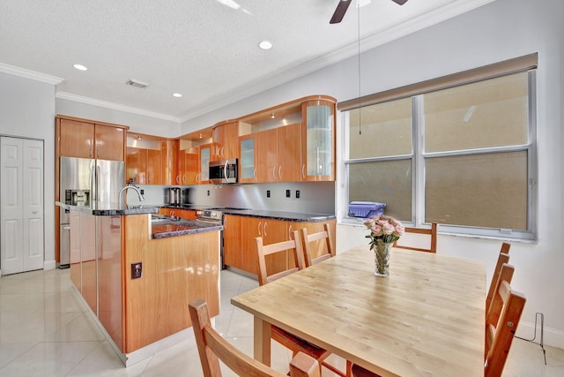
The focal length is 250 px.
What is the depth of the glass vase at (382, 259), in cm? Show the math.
Edges: (382, 242), (378, 276)
Actual size ≈ 19.4 cm
Size in pixels = sqrt((382 - 378)^2 + (276 - 242)^2) = 34 px
Distance = focal length * actual size / size in pixels = 250 * 19.4 / 34 = 142.6 cm
